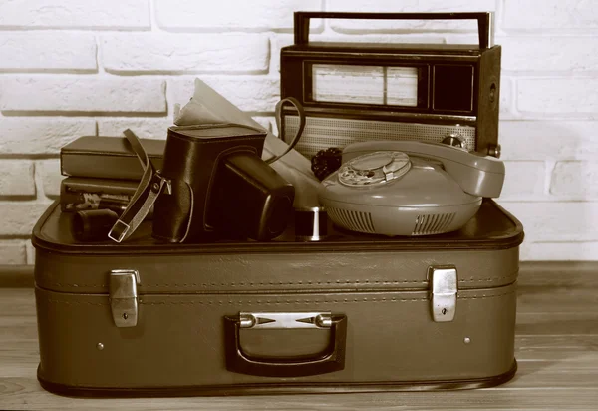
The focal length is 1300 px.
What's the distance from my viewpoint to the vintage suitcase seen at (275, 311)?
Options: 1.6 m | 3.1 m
1.6 m
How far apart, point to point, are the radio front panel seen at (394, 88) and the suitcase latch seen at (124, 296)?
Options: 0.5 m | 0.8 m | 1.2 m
0.5 m
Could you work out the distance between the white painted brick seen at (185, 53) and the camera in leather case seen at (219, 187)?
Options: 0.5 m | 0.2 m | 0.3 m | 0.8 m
0.5 m
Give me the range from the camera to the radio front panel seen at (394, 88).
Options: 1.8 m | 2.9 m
1.8 m
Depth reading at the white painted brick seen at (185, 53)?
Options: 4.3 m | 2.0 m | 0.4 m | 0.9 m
2.0 m
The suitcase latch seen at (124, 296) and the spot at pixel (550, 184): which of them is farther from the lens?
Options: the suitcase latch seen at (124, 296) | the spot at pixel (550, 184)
the spot at pixel (550, 184)
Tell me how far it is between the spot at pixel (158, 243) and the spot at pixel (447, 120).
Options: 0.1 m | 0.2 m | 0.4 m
0.4 m
